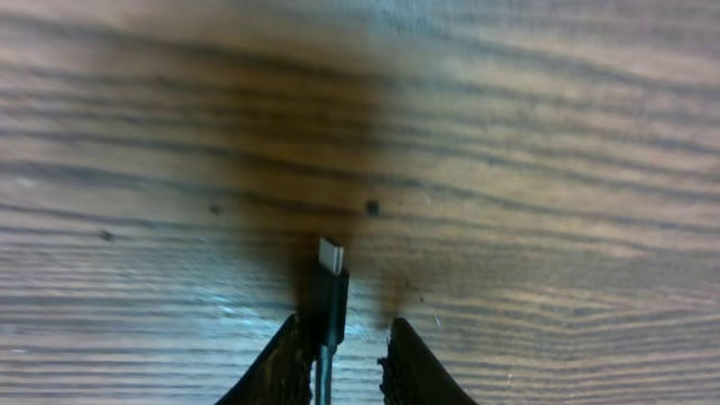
Measured from the camera, the surface at column 112, row 213 is 8.6cm away.
The range from the camera to the surface at column 482, row 127 is 8.9cm.
From the viewpoint of this photo, the surface at column 157, row 206 is 8.7cm away.
From the viewpoint of this photo, the surface at column 71, row 192 is 8.4cm away.
